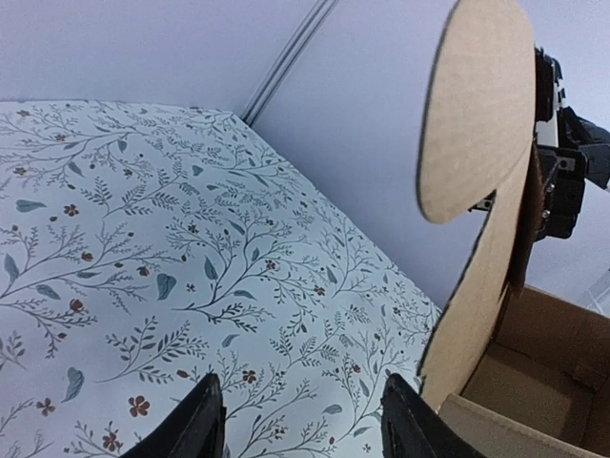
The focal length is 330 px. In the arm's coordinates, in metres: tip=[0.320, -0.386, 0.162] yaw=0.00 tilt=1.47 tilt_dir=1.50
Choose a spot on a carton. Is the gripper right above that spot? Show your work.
Carton: pixel (516, 364)
Going straight down, the gripper lands: below the picture
Offset right in the picture ≈ 0.179 m
Offset up in the picture ≈ 0.053 m
Picture right, in the arm's axes = (cos(yaw), sin(yaw)) = (cos(0.00), sin(0.00)) = (1.000, 0.000)
Picture up, in the arm's axes = (-sin(yaw), cos(yaw)) = (0.000, 1.000)
Move = offset right · picture right + offset up · picture up = 0.179 · (1.000, 0.000) + 0.053 · (0.000, 1.000) = (0.179, 0.053) m
New position = tip + move = (0.320, -0.386) + (0.179, 0.053) = (0.499, -0.333) m
Distance to move = √(0.179² + 0.053²) = 0.187 m
Lined up (within 0.02 m)? 0.187 ≥ 0.02, so no
